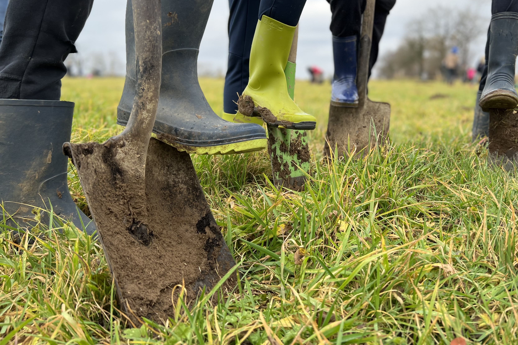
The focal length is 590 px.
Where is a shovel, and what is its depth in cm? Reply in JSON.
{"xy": [367, 111], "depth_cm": 177.3}
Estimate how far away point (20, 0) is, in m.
1.097
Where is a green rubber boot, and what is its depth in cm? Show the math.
Position in the image: (272, 79)
Edge pixels: (264, 15), (278, 125)
Span in pixels = √((278 − 264)² + (125 − 15)²) = 111 px
Real span ≈ 24.6 cm
Distance = focal length × real span ÷ span in pixels = 590 × 24.6 ÷ 111 = 130.8 cm
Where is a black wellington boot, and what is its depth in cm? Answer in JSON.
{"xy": [181, 67], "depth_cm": 103.7}
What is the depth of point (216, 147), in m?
1.001
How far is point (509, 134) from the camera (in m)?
1.477
